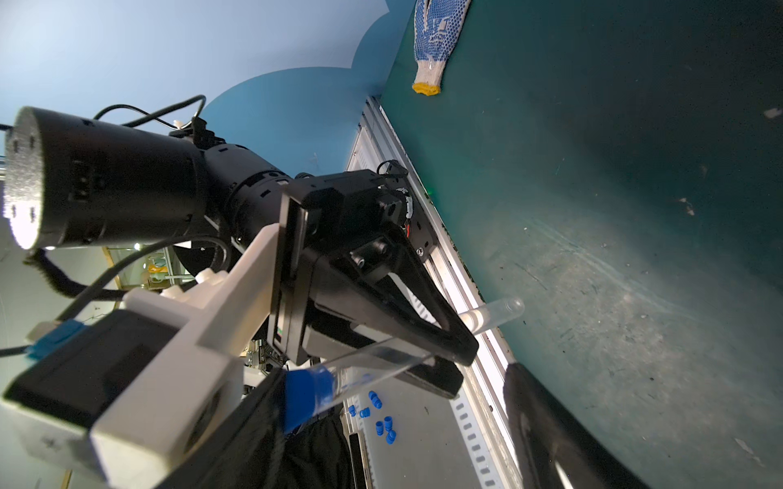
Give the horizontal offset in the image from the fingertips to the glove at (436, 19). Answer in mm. Maybe 59 mm right.
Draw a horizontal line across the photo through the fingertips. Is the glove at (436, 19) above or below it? The glove at (436, 19) appears above the fingertips in the photo.
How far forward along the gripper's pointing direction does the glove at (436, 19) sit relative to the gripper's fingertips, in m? 0.410 m along the approach axis.
